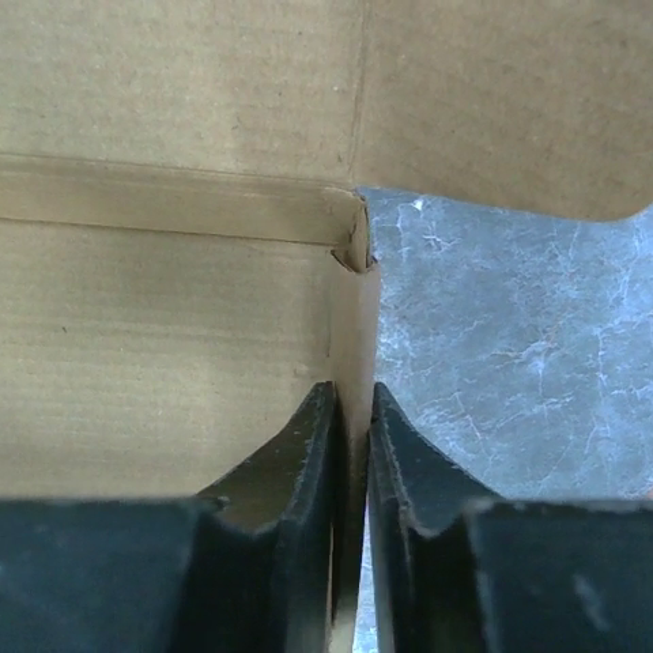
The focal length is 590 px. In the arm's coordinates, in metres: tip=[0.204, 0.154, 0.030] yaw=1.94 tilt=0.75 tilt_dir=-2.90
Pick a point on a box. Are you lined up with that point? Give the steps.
Box: at (80, 271)
Going straight down, the gripper lands at: (342, 375)
Gap right in the image ≈ -0.070 m
Gap up in the image ≈ 0.030 m
Image right, in the arm's axes = (cos(yaw), sin(yaw)) = (cos(1.94), sin(1.94)) = (-0.361, 0.933)
Image up, in the arm's axes = (-sin(yaw), cos(yaw)) = (-0.933, -0.361)
Move = gap right × image right + gap up × image up = -0.070 × (-0.361, 0.933) + 0.030 × (-0.933, -0.361) = (-0.003, -0.076) m
New position = tip + move = (0.204, 0.154) + (-0.003, -0.076) = (0.201, 0.078) m
Length of the move = √((-0.003)² + (-0.076)²) = 0.076 m
Lined up (within 0.02 m)? 0.076 ≥ 0.02, so no
